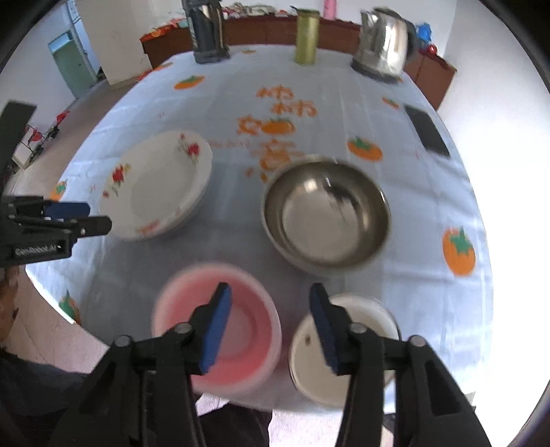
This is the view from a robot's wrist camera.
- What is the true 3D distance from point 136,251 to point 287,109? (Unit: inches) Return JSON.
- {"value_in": 13.7}
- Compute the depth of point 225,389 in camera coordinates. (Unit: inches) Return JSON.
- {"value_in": 5.3}
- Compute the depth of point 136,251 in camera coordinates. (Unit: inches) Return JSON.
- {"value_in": 9.5}
